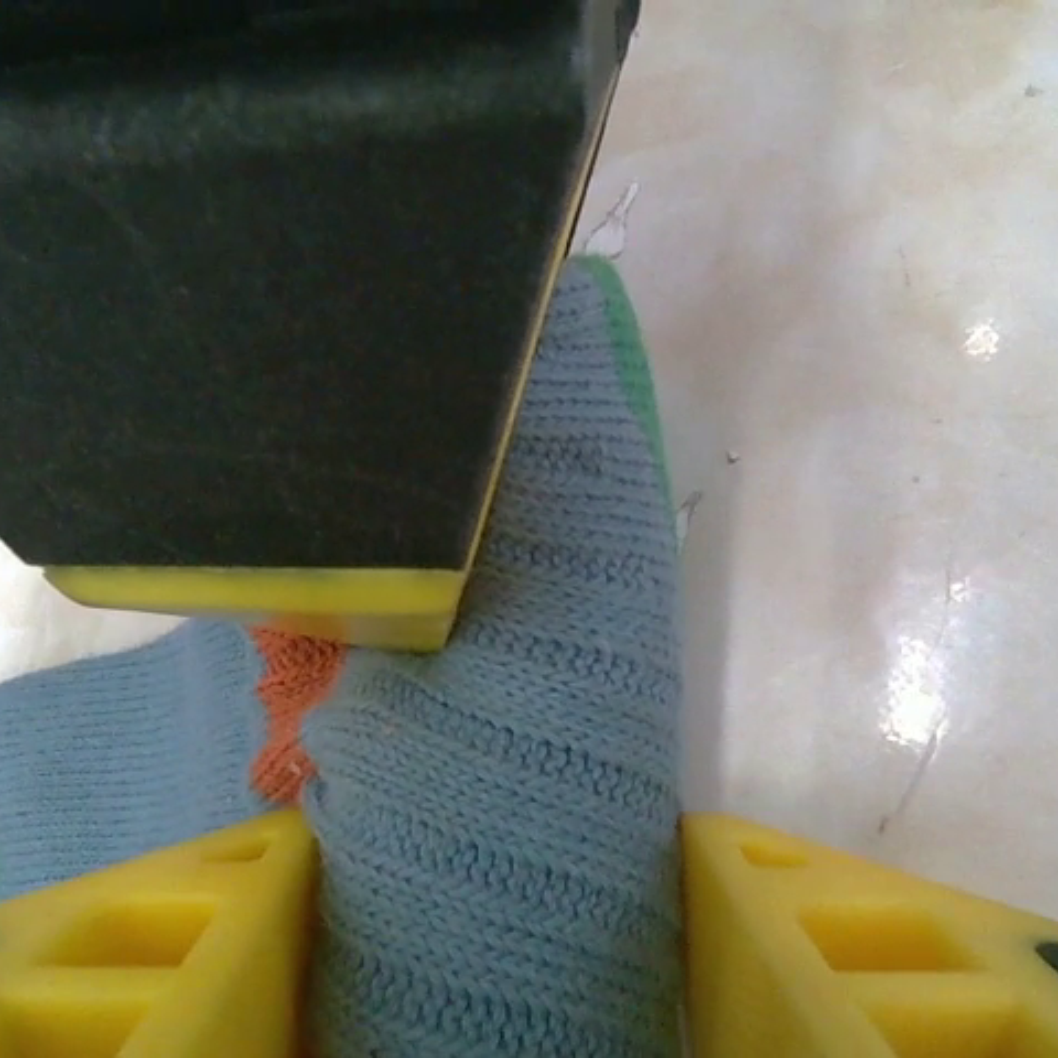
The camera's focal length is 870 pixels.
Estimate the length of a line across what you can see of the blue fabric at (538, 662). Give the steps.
Real span ≈ 3.4 cm
Endpoints: (349, 662), (677, 662)
Apparent span = 677 - 349 = 328 px
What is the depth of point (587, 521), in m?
0.089
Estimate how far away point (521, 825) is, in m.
0.080
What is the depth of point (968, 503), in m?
0.105
